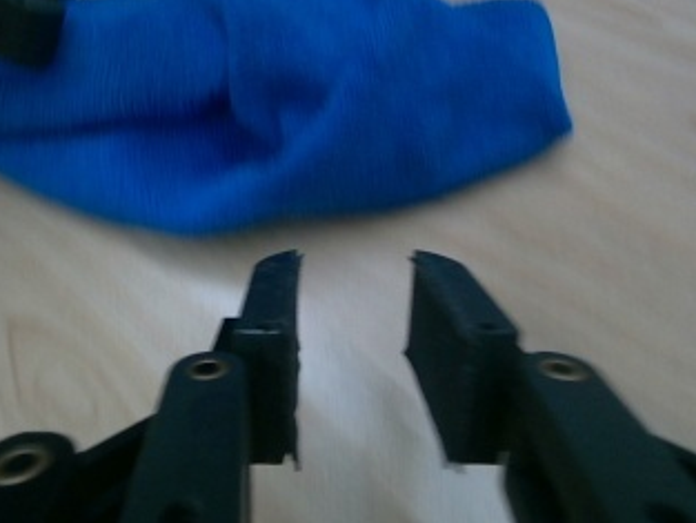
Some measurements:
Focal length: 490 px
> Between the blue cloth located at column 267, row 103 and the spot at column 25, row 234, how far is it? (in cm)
Roughly 10 cm.
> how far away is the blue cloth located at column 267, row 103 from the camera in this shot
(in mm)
Roughly 179 mm.
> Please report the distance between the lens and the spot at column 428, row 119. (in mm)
Roughly 176 mm.
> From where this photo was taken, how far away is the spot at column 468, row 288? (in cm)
Roughly 9 cm.
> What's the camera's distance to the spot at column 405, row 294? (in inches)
Roughly 6 in.
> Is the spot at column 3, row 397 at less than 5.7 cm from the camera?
No.
